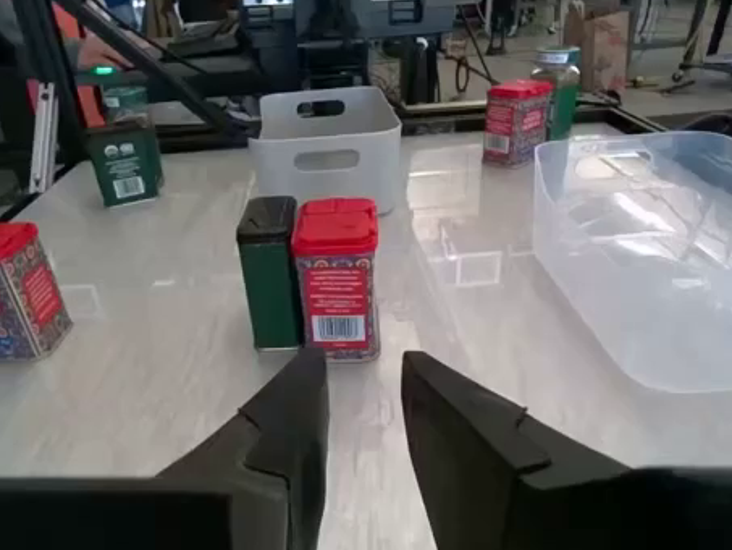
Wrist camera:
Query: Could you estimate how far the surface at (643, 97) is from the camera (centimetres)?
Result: 376.8
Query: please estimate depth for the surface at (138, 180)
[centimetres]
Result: 55.5
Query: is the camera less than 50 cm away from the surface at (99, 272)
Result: Yes
